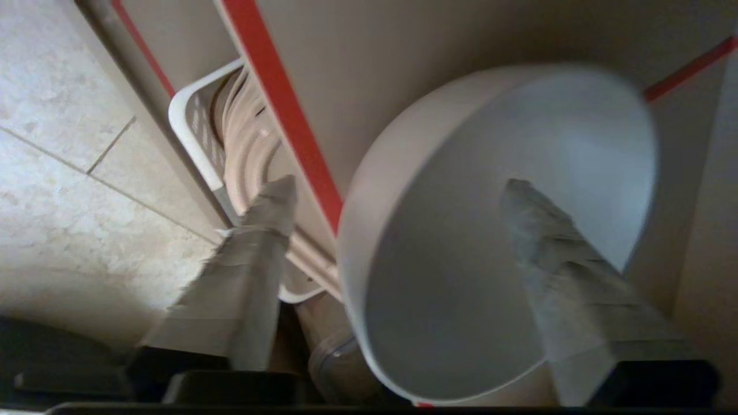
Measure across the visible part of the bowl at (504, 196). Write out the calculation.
Actual span ≈ 10.4 cm
Endpoints: (386, 384), (586, 67)
Span in the image = sqrt((586 - 386)^2 + (384 - 67)^2) = 375 px
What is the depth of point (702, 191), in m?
0.281
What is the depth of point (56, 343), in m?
0.537
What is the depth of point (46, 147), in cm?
51.0
